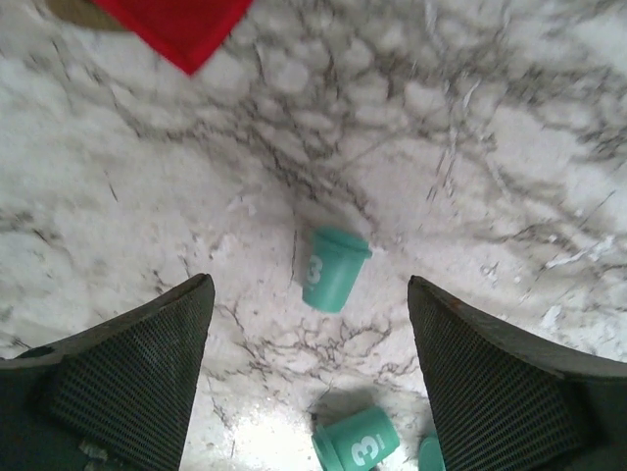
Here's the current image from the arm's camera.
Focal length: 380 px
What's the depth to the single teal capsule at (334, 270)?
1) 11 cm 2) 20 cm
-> 2)
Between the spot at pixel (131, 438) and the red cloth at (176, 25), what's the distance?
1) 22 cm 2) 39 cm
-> 1)
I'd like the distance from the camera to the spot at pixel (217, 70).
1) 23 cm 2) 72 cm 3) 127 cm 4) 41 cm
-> 1)
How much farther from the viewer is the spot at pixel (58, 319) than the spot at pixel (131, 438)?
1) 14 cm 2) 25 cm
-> 1)
